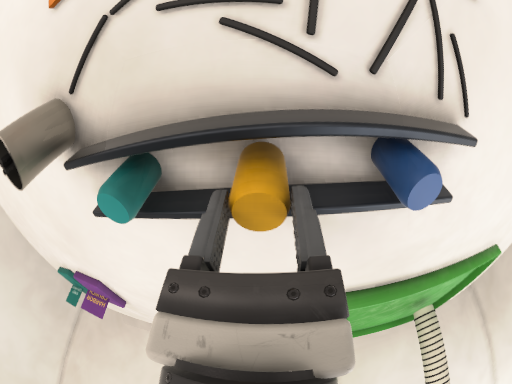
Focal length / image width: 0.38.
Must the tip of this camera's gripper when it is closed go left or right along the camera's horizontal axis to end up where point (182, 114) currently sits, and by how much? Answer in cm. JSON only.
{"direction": "left", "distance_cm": 6.2}

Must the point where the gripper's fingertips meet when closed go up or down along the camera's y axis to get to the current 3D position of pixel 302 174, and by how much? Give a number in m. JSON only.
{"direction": "up", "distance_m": 0.019}

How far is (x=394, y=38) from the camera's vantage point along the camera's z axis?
0.084 m

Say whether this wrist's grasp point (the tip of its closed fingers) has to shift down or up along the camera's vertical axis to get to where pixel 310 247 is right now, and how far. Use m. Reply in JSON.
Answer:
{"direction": "down", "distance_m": 0.022}

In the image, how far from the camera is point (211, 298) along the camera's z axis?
0.060m

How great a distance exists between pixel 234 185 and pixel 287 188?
0.034m

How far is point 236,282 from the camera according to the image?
0.212ft

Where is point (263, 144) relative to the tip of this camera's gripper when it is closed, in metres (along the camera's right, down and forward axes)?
(0.003, -0.041, 0.020)

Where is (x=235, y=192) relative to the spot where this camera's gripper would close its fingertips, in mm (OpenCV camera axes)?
(-15, -3, -15)

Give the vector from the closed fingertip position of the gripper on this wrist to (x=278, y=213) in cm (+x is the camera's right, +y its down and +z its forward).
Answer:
(1.1, 1.0, -1.3)

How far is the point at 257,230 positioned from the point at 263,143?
0.068 metres

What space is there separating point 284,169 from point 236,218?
49 mm

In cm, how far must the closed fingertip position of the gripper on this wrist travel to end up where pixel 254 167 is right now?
2.0

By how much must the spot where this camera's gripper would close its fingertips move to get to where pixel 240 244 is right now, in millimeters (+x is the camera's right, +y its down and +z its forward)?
(-23, 64, 114)

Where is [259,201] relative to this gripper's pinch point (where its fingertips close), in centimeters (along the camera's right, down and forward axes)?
(-0.1, 0.2, -1.8)

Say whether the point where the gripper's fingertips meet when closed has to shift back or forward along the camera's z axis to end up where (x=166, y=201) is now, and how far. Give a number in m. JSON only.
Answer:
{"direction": "forward", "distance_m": 0.047}

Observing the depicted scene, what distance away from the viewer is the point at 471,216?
0.198 metres

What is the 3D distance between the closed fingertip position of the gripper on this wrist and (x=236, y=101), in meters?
0.073

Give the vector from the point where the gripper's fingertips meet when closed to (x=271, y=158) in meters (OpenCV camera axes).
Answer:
(0.008, -0.027, 0.005)

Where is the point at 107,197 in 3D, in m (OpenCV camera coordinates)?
(-0.114, 0.004, 0.119)
